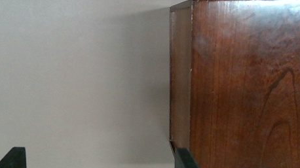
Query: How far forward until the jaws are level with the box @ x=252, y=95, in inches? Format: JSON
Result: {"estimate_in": 10.0}
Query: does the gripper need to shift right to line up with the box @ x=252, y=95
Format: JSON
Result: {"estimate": true}
